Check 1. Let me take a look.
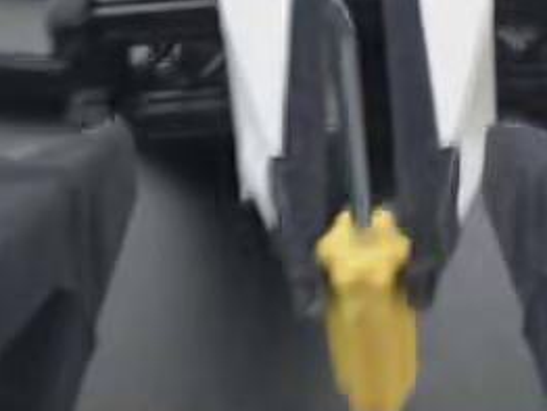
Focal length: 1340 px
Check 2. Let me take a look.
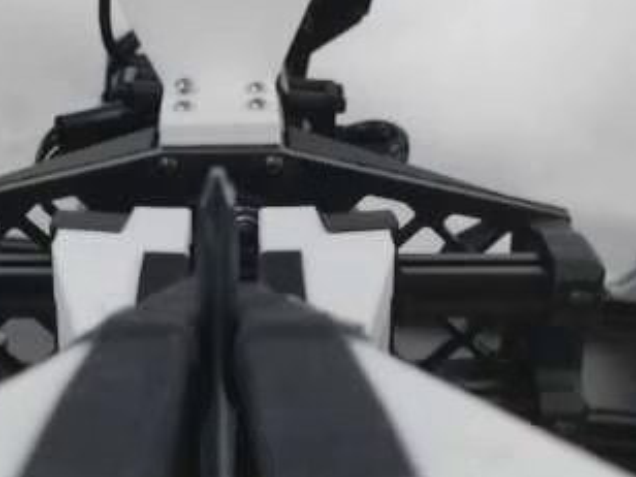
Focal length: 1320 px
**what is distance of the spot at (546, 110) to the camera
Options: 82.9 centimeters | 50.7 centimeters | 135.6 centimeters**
82.9 centimeters

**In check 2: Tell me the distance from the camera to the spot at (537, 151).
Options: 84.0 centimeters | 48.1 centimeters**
84.0 centimeters

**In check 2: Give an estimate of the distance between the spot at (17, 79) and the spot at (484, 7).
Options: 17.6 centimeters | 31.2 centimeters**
31.2 centimeters

